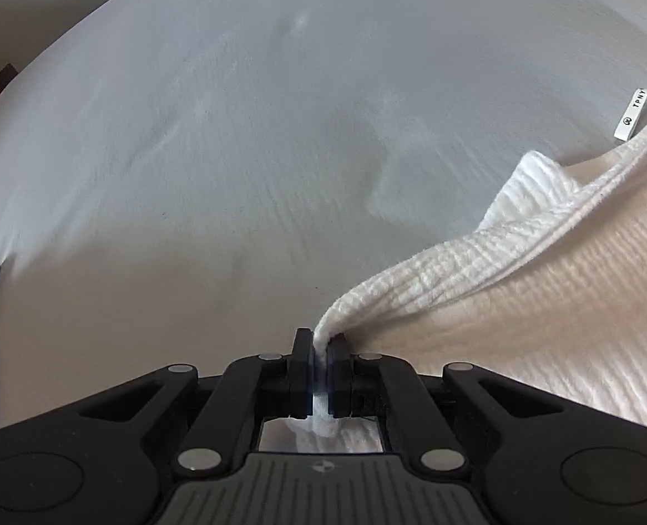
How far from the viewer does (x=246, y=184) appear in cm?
20.3

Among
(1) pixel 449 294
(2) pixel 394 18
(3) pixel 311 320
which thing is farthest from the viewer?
(2) pixel 394 18

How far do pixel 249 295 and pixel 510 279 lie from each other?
10.4cm

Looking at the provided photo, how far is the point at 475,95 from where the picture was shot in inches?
7.29

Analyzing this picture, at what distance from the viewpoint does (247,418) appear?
0.249 ft

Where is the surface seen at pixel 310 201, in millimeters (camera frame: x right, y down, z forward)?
(-6, -27, 185)

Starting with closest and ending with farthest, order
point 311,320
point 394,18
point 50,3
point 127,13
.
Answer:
point 311,320
point 394,18
point 127,13
point 50,3

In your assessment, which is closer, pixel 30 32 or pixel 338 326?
pixel 338 326

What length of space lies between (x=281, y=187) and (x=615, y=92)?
18.1 cm

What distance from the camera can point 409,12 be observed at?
0.776ft

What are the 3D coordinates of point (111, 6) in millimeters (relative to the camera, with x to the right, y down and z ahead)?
(-364, -431, 535)

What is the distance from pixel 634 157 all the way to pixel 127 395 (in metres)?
0.188

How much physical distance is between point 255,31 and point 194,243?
0.193m

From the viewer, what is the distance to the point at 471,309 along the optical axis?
13.4cm

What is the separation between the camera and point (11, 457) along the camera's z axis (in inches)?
1.96

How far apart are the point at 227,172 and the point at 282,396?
14.4 cm

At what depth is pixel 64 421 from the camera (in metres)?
0.063

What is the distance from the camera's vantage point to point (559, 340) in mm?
119

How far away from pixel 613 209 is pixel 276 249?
14.2cm

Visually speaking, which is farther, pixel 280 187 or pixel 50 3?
pixel 50 3

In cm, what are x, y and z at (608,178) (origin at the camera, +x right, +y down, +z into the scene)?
(10.8, -3.0, 12.7)

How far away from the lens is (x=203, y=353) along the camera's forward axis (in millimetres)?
166
